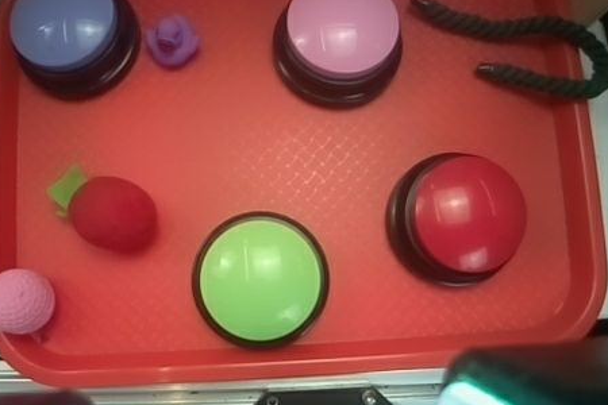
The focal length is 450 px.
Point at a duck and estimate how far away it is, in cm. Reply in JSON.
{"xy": [172, 42], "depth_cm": 29.8}
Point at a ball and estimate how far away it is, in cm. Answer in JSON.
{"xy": [18, 300], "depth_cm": 26.3}
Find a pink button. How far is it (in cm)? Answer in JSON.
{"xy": [339, 30], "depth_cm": 28.5}
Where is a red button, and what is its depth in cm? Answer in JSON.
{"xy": [458, 215], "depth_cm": 26.6}
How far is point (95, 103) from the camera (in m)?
0.311
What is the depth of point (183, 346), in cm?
29.9
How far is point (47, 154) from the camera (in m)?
0.309
